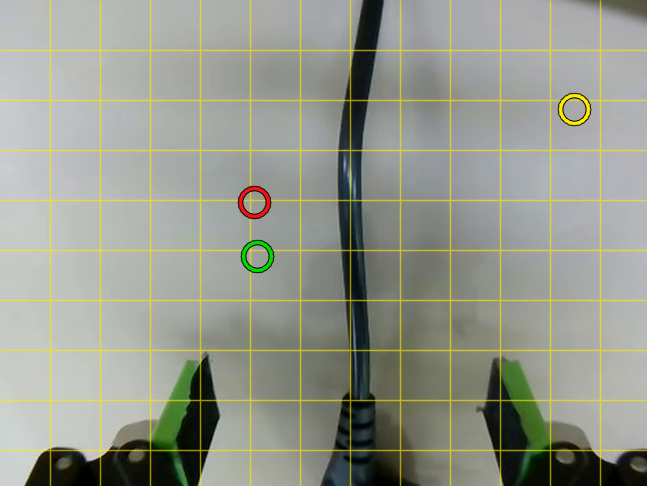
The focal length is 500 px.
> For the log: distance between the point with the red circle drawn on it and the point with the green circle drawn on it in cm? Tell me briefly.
About 1.9 cm apart.
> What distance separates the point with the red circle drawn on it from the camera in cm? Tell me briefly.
17.2 cm or so.
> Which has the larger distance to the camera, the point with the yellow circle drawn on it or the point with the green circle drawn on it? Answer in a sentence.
That's the point with the green circle drawn on it.
